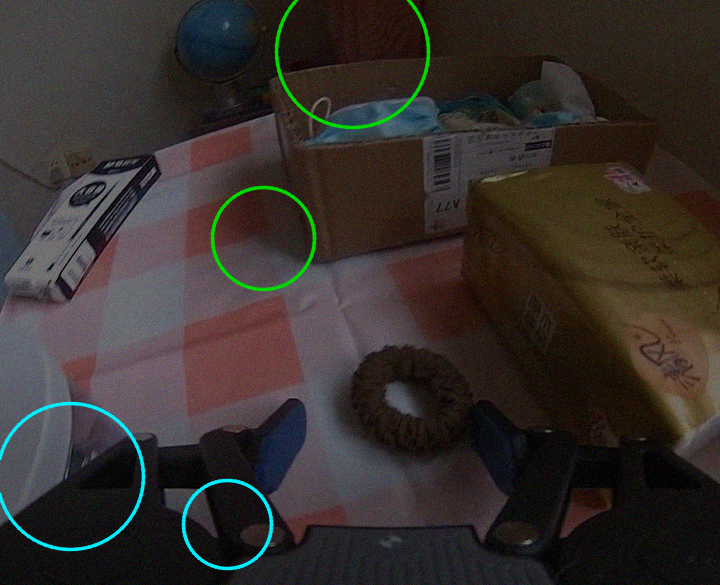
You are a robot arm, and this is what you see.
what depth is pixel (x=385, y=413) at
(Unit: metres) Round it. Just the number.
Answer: 0.15
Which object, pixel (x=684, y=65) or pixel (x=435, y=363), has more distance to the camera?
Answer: pixel (x=684, y=65)
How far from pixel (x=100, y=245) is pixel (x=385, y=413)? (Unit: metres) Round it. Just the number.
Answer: 0.24
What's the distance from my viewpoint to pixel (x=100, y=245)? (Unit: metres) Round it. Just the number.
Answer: 0.26
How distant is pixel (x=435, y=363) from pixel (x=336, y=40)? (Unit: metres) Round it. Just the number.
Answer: 0.84
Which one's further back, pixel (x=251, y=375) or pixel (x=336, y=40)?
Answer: pixel (x=336, y=40)
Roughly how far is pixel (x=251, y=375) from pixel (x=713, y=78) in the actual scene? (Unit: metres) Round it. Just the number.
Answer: 0.41
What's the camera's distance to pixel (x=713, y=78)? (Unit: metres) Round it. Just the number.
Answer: 0.24
